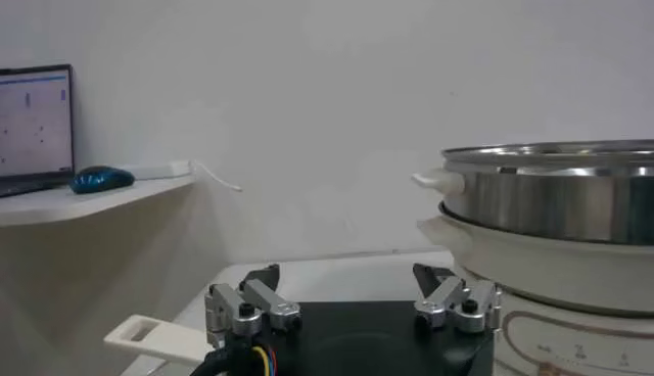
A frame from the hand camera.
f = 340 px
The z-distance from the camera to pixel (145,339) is thirty-two centimetres.
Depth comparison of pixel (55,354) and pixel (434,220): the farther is pixel (55,354).
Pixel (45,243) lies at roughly seventy-nine centimetres from the camera.
